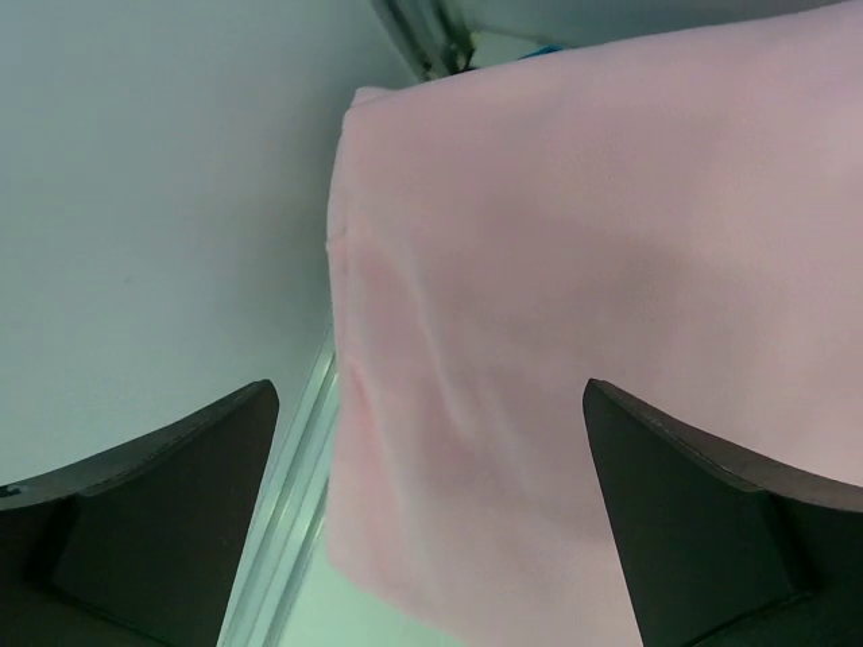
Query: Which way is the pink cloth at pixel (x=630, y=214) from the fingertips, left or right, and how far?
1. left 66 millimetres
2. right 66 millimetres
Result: 2. right 66 millimetres
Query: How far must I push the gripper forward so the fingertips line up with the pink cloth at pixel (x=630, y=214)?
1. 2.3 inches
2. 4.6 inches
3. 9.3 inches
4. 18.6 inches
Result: 1. 2.3 inches
